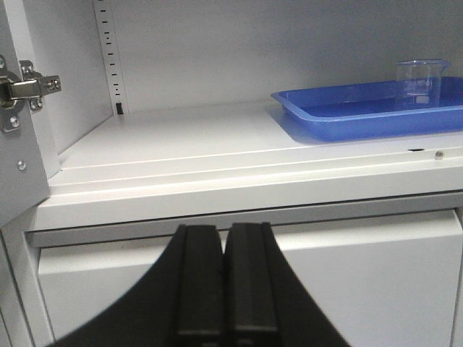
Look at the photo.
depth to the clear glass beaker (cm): 49.2
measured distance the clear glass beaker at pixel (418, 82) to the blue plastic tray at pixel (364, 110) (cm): 8.8
